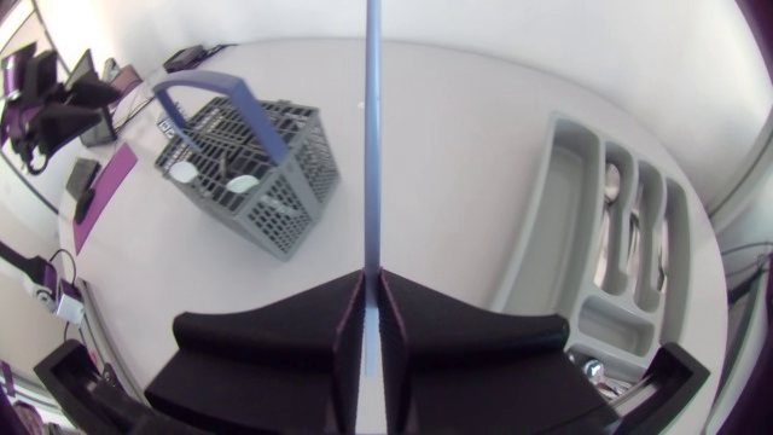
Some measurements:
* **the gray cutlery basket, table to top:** 0.20 m
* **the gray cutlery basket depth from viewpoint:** 0.24 m
